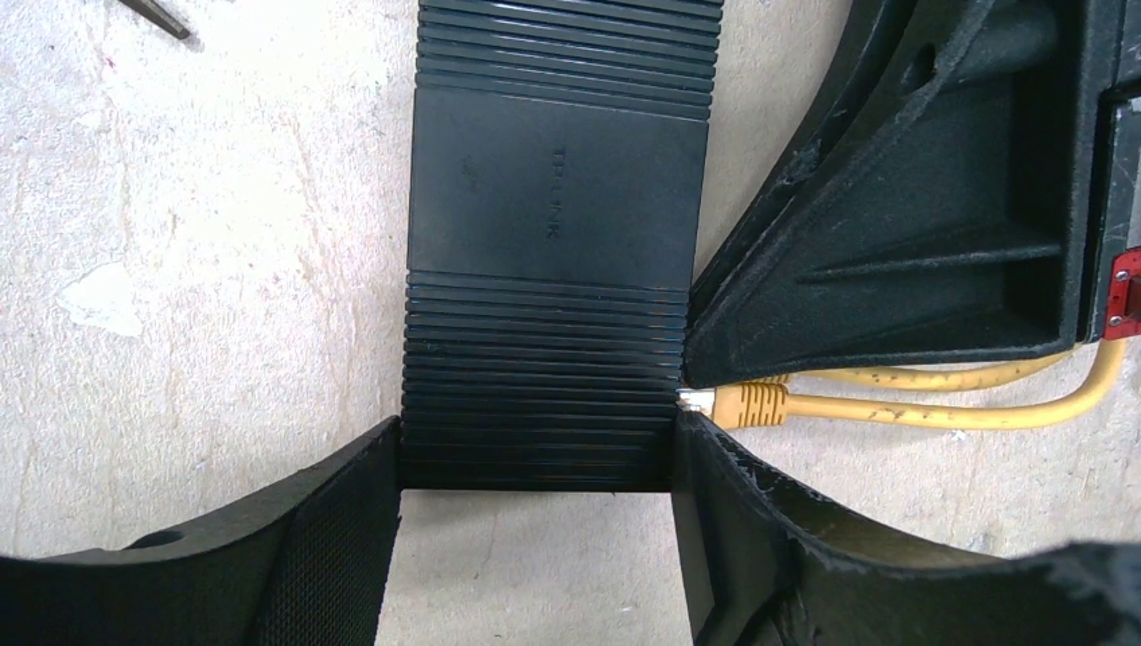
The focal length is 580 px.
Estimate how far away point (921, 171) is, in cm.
11.9
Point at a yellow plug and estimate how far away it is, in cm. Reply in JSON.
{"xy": [738, 403], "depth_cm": 15.4}
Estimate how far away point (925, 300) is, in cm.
13.1
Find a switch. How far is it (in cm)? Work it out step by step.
Location: (555, 256)
Opposite edges: (407, 236), (694, 251)
Span in the image = √((694 − 407)² + (251 − 236)²) = 287 px
Physical span ≈ 6.4 cm
Depth = focal length × physical span ÷ span in the image = 580 × 6.4 ÷ 287 = 12.9 cm
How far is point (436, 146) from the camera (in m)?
0.122
